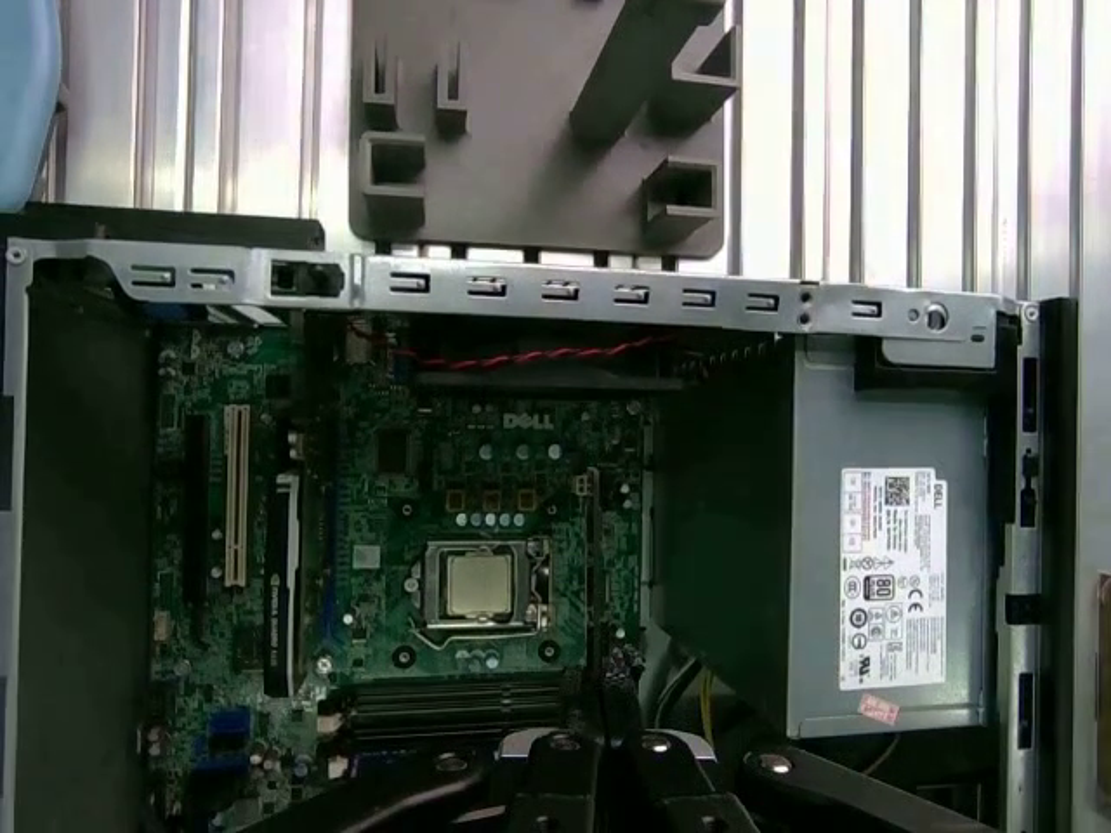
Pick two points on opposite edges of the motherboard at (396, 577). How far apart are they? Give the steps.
Physical size ≈ 24.6 cm
Endpoints: (152, 569), (642, 587)
Size in the image = √((642 − 152)² + (587 − 569)²) = 490 px
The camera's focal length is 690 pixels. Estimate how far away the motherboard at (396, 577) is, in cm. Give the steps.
Distance = focal length × physical size ÷ size in the image = 690 × 24.6 ÷ 490 = 34.6 cm
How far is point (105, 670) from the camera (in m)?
0.29
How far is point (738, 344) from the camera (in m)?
0.28
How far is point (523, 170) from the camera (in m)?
0.37
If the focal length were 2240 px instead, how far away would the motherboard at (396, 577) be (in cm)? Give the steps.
Distance = focal length × physical size ÷ size in the image = 2240 × 24.6 ÷ 490 = 112.5 cm
